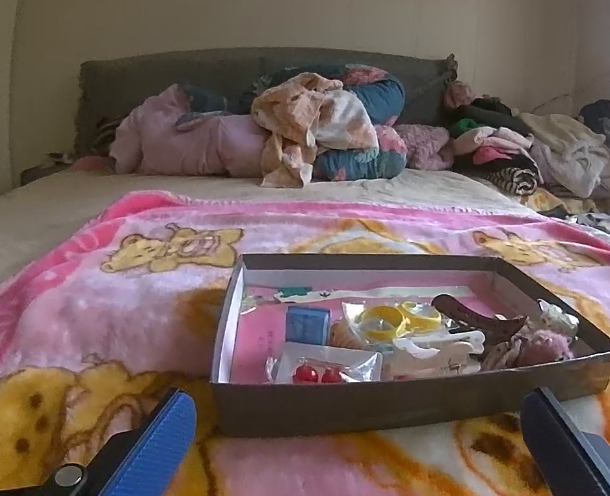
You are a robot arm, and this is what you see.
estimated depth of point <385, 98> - 144.0 centimeters
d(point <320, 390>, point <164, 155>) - 139.0 centimeters
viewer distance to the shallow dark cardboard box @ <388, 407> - 21.7 centimeters
